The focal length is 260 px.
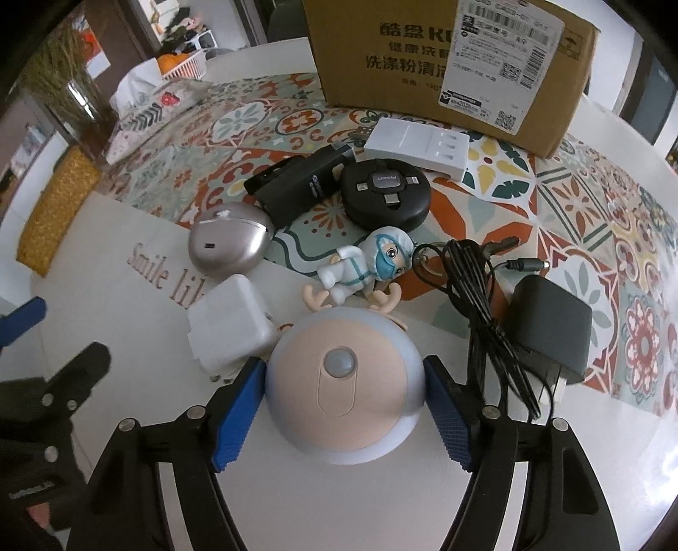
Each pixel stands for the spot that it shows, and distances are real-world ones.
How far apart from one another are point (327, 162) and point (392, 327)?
113mm

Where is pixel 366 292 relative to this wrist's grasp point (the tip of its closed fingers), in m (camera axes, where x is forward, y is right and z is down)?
(0.012, 0.012, -0.036)

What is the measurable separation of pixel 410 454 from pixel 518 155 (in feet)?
0.81

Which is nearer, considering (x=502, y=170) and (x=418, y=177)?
(x=418, y=177)

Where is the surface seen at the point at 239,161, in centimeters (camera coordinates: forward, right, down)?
(21.1, -9.7, -12.3)

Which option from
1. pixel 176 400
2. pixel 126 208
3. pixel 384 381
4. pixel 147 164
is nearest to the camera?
pixel 384 381

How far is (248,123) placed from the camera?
0.788 ft

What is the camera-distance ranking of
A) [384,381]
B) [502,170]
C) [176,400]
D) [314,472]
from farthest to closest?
[502,170], [176,400], [314,472], [384,381]

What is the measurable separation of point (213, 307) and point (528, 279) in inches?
6.45

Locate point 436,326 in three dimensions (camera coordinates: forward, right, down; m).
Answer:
(0.133, 0.050, 0.019)

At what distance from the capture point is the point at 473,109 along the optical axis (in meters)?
0.16

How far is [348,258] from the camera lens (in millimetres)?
128

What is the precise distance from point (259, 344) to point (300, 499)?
0.09 metres

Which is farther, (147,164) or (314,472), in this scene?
(147,164)

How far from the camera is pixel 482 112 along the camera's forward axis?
156mm

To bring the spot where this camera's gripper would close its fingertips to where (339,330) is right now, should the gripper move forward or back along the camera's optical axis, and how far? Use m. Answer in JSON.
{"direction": "back", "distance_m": 0.026}

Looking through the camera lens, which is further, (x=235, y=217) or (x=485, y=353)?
(x=235, y=217)

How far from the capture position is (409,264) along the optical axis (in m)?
0.13

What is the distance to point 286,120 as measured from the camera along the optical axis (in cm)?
22.8

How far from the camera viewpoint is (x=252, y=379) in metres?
0.10

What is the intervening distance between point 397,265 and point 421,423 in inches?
3.18

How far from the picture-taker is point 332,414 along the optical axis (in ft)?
0.29

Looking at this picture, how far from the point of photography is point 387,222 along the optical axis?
138mm

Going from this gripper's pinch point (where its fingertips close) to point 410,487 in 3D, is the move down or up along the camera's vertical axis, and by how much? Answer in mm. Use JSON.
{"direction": "down", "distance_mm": 64}

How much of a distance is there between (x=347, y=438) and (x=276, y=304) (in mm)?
89

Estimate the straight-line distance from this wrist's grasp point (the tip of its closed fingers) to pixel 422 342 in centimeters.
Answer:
4.2

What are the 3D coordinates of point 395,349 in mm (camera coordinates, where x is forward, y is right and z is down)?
(99, 20, 22)
